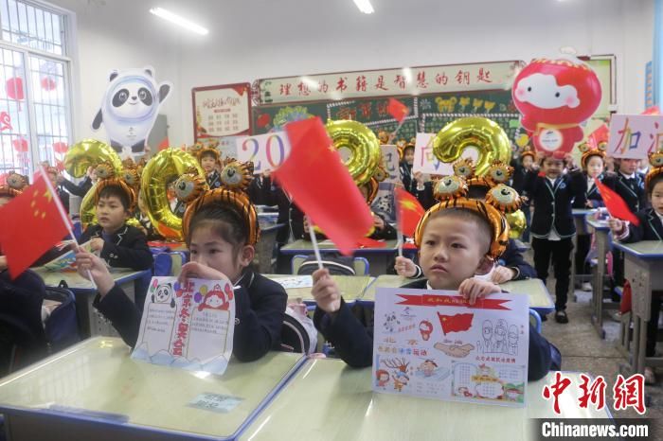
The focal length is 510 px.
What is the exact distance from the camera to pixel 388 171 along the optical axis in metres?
3.85

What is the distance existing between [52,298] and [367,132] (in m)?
1.95

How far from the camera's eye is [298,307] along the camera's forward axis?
1.72 m

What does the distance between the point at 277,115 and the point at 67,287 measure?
5.88 m

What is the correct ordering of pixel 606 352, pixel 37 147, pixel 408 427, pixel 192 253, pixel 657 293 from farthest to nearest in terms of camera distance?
1. pixel 37 147
2. pixel 606 352
3. pixel 657 293
4. pixel 192 253
5. pixel 408 427

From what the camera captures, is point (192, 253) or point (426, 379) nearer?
point (426, 379)

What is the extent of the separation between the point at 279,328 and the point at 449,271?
19.4 inches

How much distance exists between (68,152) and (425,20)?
18.8 ft

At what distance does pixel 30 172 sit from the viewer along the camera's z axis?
19.6 feet

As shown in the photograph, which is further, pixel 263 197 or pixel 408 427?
pixel 263 197

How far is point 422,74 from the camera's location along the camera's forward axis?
7.33m

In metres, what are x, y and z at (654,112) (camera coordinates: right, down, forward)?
(3.07, -1.03, 4.87)

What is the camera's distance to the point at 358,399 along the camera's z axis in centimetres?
104

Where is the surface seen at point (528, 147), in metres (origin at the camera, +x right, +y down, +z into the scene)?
(2.41, -0.90, 6.27)

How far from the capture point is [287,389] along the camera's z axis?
1.10 m

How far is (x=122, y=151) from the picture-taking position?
3227 millimetres

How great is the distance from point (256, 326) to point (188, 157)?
135 cm

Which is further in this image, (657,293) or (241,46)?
(241,46)

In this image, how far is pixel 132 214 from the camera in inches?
121

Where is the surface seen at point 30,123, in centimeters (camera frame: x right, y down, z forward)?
(-349, -113, 592)

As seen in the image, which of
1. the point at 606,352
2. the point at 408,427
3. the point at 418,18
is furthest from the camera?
the point at 418,18

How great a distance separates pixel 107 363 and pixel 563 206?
347 cm

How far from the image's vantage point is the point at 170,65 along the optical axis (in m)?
8.40
